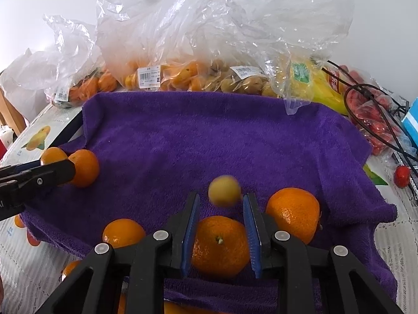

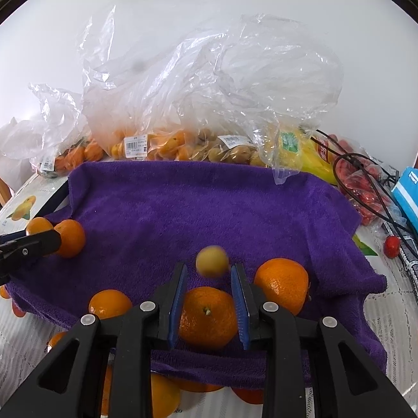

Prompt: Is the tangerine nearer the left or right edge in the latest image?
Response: Right.

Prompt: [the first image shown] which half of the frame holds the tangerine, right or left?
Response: Right.

